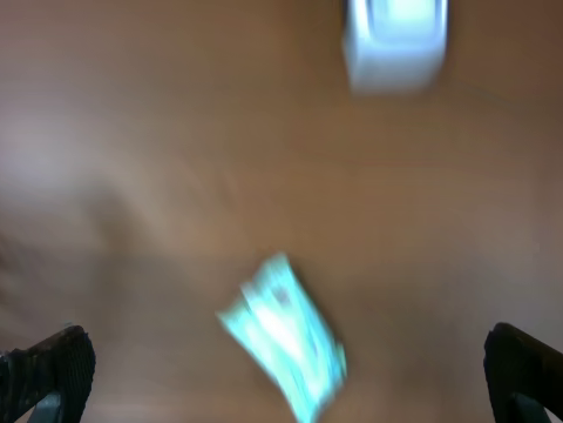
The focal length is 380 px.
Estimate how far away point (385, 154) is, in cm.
40.0
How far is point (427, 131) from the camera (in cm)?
40.7
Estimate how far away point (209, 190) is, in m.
0.382
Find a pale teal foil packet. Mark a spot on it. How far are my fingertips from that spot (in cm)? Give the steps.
Where the fingertips would meet: pixel (287, 347), depth ≈ 9.5 cm
Pale teal foil packet: pixel (272, 321), depth ≈ 34.2 cm
Ahead = object depth − fingertip depth = 34.2 − 9.5 = 24.7 cm
Right of the fingertips ≈ -1.6 cm
Down from the fingertips ≈ 6.4 cm
Total distance = √(ahead² + right² + down²) = √(24.7² + (-1.6)² + 6.4²) = 25.6 cm
